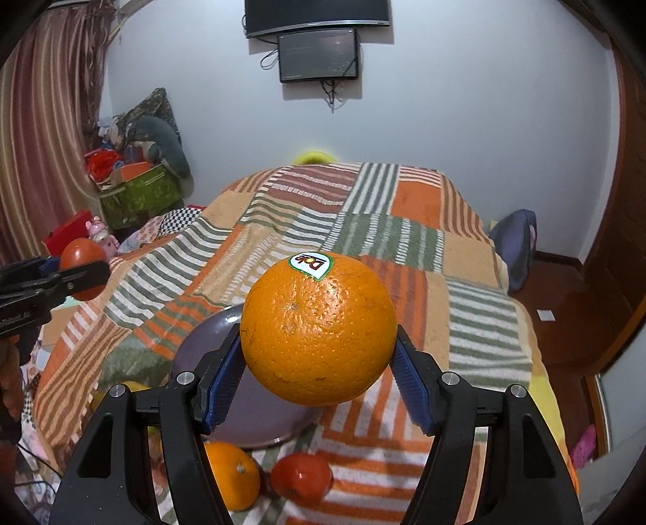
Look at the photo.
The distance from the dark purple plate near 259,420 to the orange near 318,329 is 19 cm.
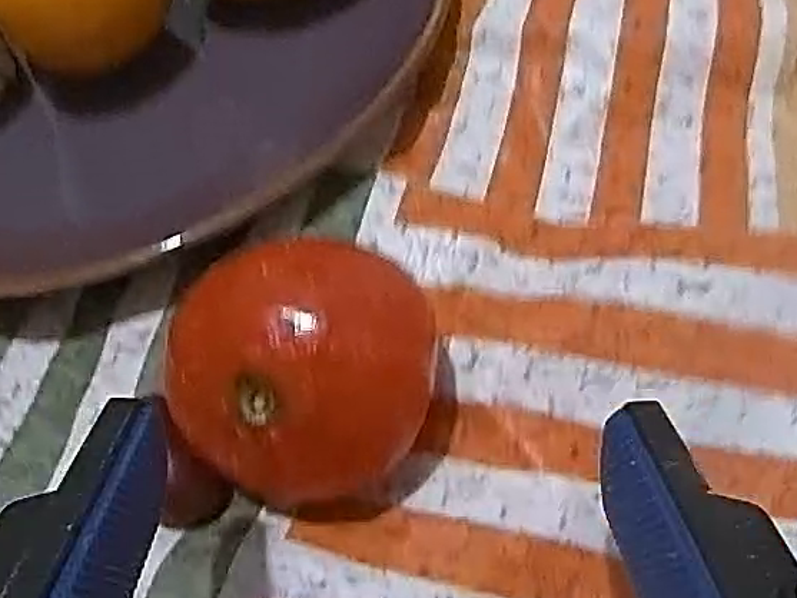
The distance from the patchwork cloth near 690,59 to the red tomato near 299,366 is 13 cm.
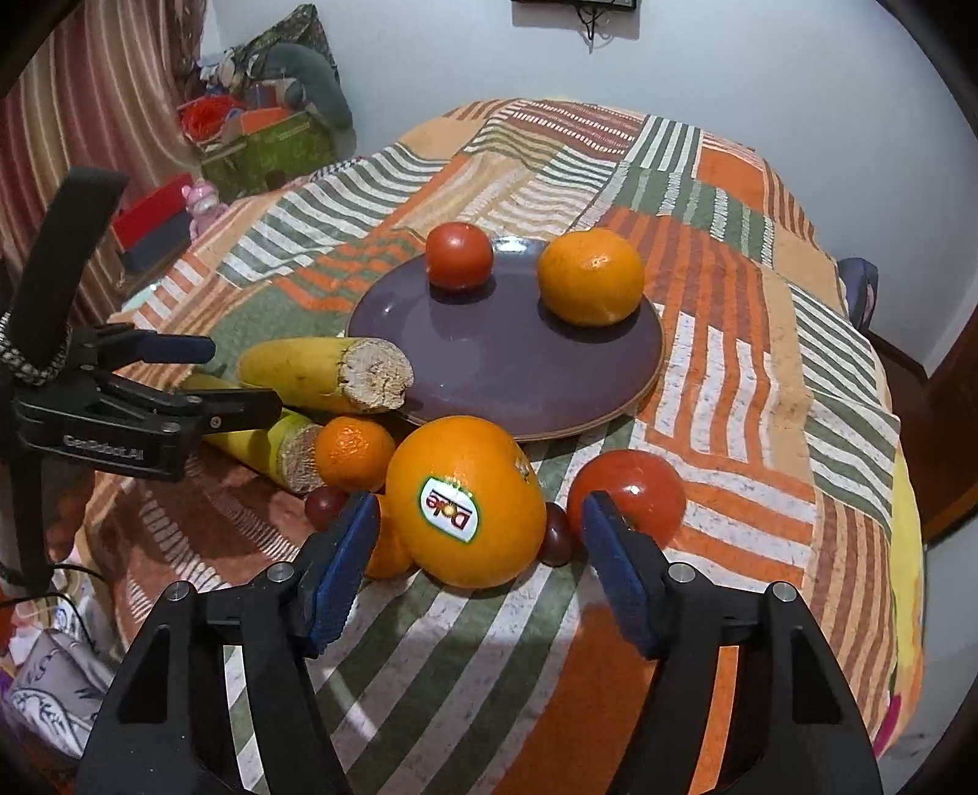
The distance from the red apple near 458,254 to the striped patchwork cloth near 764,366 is 22 cm.
